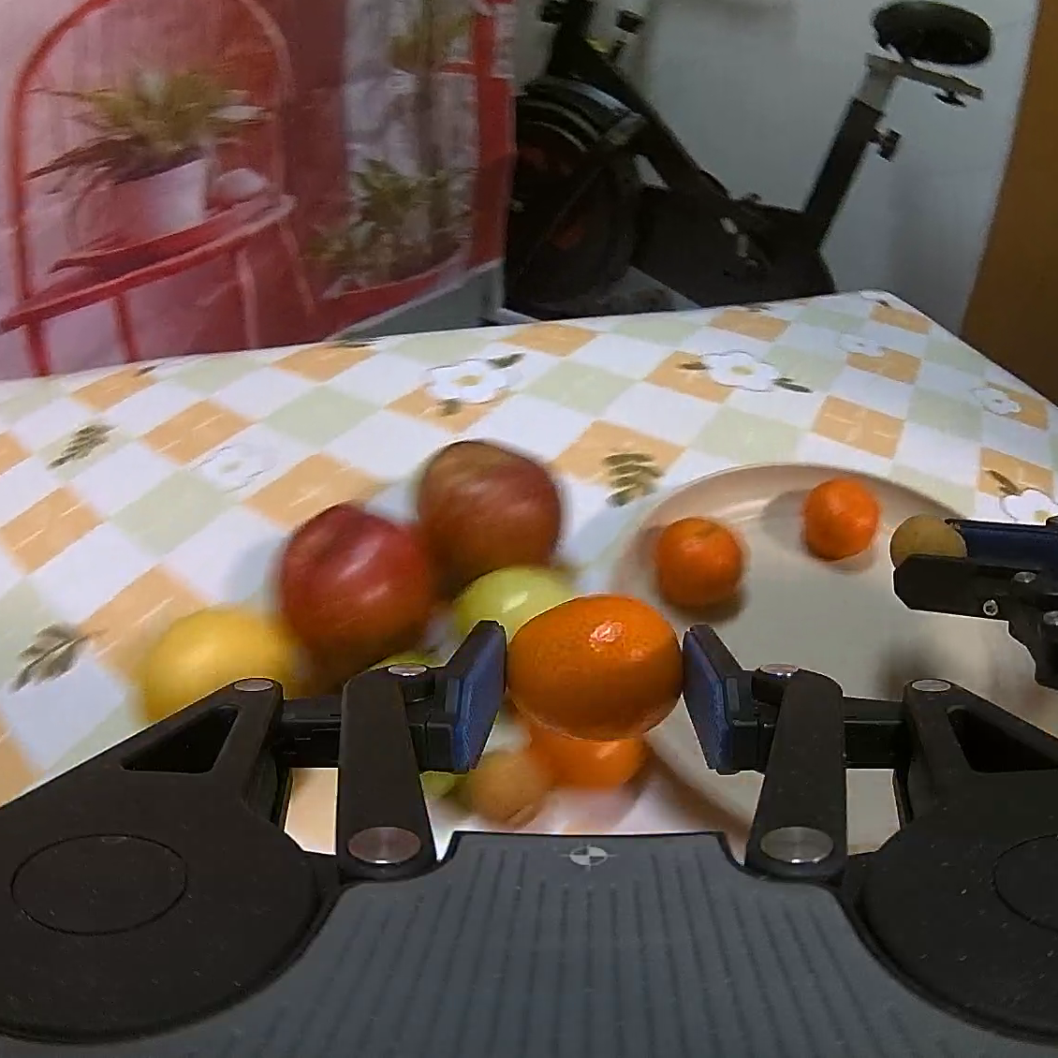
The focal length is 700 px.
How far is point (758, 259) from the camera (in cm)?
123.0
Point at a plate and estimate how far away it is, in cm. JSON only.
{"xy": [835, 620], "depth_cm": 28.5}
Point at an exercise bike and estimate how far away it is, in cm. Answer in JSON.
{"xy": [595, 240], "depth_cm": 137.1}
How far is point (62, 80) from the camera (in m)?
0.510
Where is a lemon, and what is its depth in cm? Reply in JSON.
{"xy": [221, 645], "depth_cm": 19.6}
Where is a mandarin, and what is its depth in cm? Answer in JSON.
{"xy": [595, 667], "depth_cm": 14.4}
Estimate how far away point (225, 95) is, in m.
0.713
